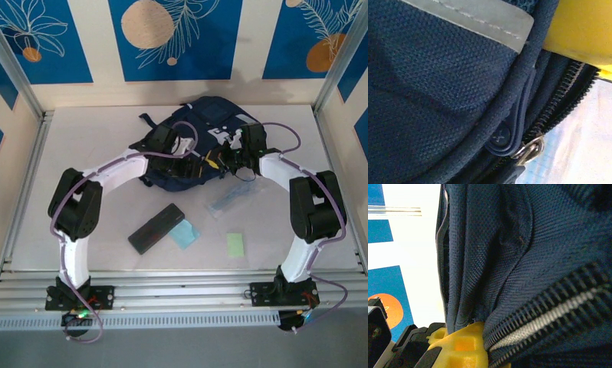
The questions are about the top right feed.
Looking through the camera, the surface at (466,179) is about 9 centimeters away.
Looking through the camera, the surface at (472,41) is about 7 centimeters away.
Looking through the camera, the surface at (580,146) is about 26 centimeters away.
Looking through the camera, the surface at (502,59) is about 7 centimeters away.
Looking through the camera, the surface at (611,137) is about 29 centimeters away.
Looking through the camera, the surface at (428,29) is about 7 centimeters away.
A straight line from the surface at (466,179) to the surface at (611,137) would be 25 centimeters long.
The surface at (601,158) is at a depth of 28 centimeters.
